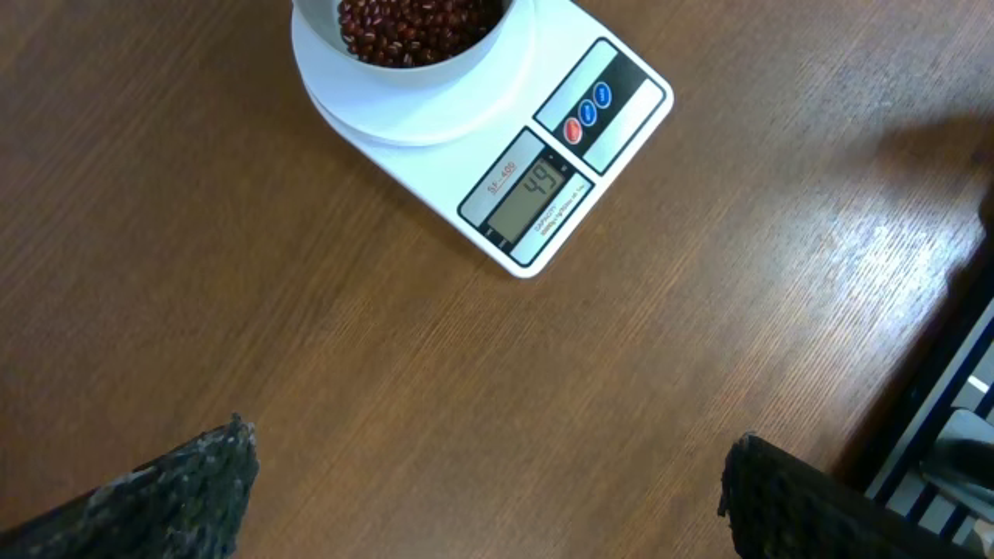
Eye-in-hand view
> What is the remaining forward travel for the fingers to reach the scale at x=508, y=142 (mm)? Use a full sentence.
Only counting the approach direction, the scale at x=508, y=142 is forward of the fingertip plane by 239 mm.
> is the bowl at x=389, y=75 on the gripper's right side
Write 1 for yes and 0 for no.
0
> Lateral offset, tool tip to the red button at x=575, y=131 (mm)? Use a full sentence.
The lateral shift required before the jaws line up with the red button at x=575, y=131 is 47 mm to the right.
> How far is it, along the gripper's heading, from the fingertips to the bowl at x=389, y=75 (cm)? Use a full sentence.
Along where the gripper points, the separation between its tips and the bowl at x=389, y=75 is 19.6 cm.
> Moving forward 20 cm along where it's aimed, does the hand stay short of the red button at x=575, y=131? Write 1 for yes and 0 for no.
1
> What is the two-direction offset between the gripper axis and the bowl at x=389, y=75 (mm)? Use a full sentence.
To center the bowl at x=389, y=75 on the tool axis, the gripper moves 53 mm to the left and 54 mm up.
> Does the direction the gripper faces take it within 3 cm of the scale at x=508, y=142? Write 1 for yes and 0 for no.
1
